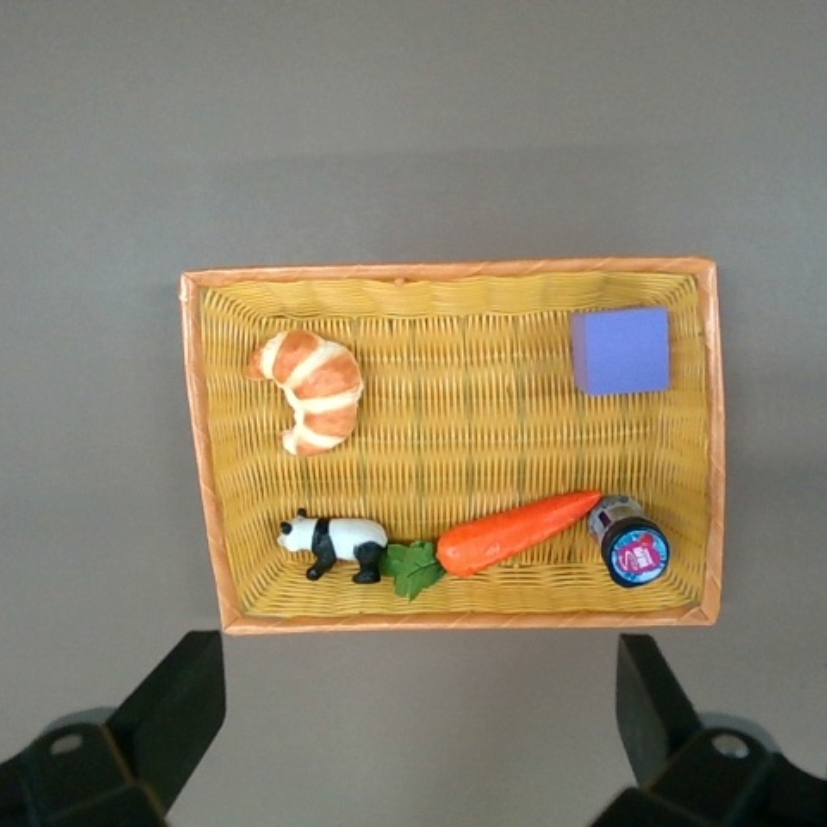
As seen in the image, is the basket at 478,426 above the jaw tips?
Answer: yes
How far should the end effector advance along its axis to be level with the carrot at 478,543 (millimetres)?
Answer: 373 millimetres
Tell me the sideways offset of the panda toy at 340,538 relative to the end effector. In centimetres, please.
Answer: 9.0 centimetres left
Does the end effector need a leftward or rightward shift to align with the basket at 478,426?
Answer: right
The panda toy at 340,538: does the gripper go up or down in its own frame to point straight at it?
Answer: down
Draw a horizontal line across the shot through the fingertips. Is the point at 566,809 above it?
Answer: no
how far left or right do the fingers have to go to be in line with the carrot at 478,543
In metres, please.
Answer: 0.023 metres right
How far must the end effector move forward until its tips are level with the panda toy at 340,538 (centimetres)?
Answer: 37.8 centimetres
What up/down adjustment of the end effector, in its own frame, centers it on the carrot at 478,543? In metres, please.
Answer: 0.070 metres down
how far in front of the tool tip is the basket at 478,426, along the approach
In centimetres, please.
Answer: 40.2 centimetres
